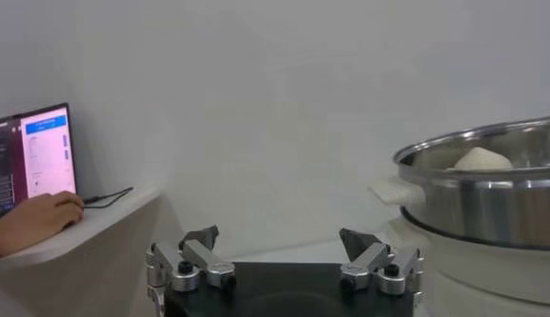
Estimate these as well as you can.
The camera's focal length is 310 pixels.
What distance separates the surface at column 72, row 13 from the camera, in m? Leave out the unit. 0.714
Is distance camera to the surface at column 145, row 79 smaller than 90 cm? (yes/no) Yes.
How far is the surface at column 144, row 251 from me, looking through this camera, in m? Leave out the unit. 0.791
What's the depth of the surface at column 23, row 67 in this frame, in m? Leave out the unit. 0.748
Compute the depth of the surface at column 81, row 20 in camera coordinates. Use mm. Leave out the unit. 715
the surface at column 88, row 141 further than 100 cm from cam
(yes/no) No.
